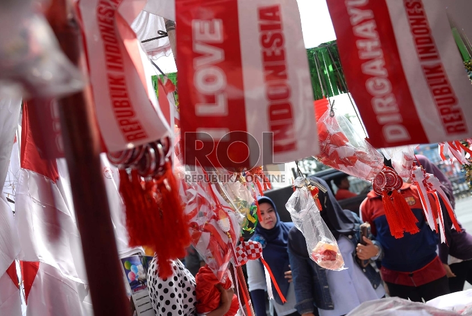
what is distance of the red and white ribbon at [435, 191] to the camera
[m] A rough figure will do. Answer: 1.29 m
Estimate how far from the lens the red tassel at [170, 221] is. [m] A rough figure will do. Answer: 0.87 m
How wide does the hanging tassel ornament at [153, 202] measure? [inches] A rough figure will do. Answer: 3 in
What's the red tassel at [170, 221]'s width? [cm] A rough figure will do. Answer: 4 cm
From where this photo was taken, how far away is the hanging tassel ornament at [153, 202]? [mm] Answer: 880 mm
